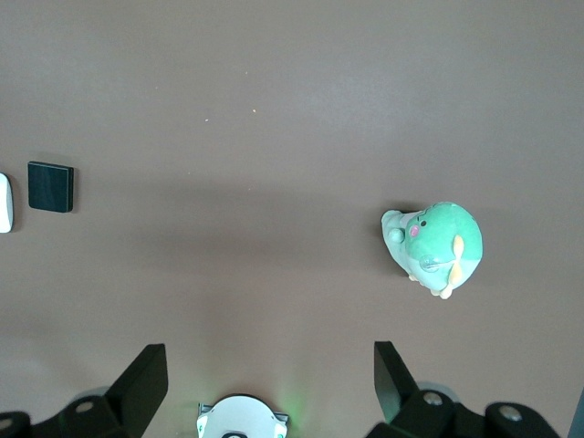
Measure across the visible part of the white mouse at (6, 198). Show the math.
Actual size ≈ 10.2 cm
Endpoints: (6, 177), (6, 232)
Apparent size = 232 − 177 = 55 px
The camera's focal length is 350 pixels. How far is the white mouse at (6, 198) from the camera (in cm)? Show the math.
Distance from the camera = focal length × actual size ÷ apparent size = 350 × 10.2 ÷ 55 = 64.9 cm
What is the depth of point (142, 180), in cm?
62.9
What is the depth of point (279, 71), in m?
0.580
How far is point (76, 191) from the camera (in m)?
0.638
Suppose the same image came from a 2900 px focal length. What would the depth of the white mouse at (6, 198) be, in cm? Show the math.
Distance from the camera = focal length × actual size ÷ apparent size = 2900 × 10.2 ÷ 55 = 537.8 cm
